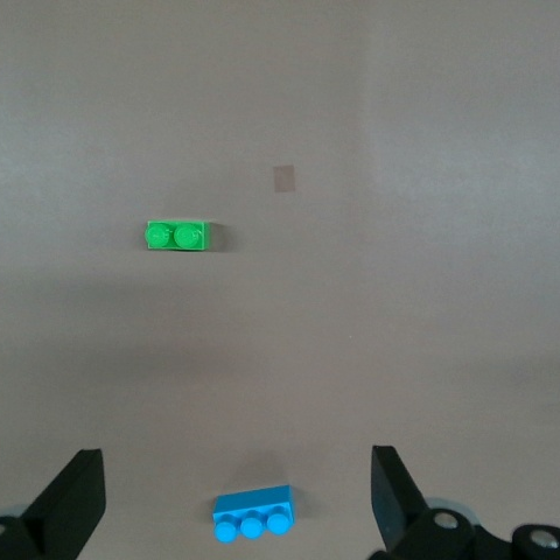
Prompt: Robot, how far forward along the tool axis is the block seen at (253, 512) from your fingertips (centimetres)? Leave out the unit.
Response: 35.2

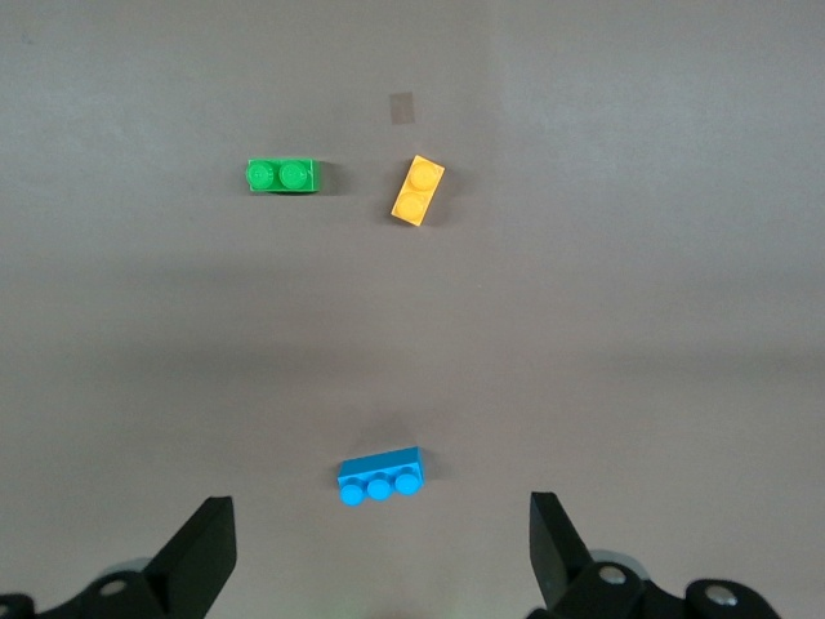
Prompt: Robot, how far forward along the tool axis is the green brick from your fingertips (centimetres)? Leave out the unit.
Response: 32.6

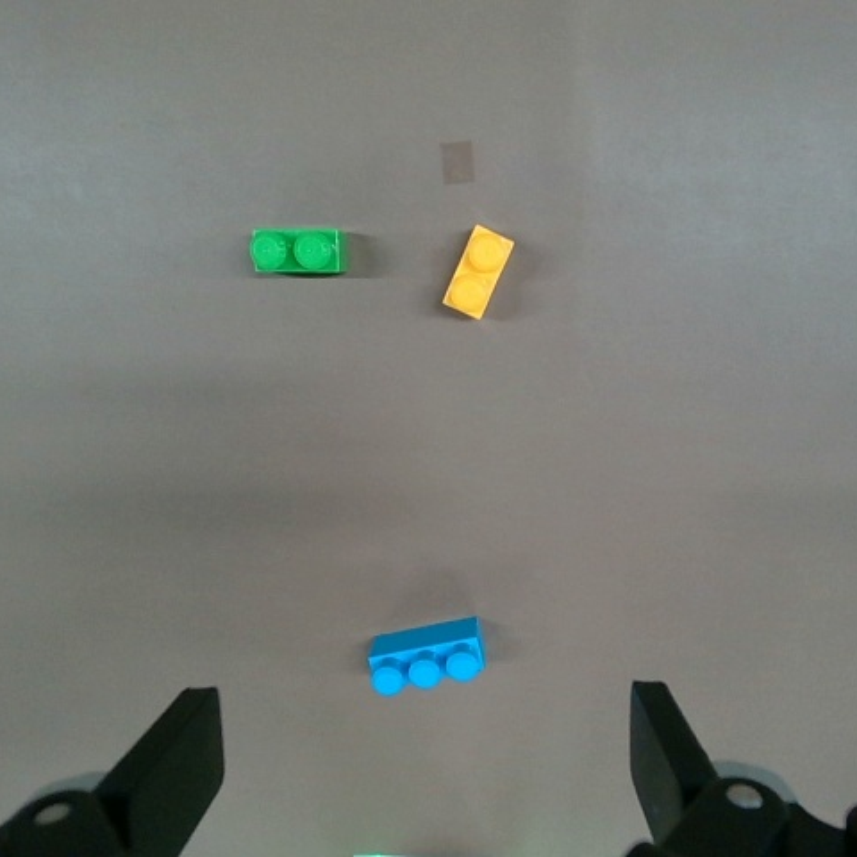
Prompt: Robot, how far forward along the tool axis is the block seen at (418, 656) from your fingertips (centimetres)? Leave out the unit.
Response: 40.0

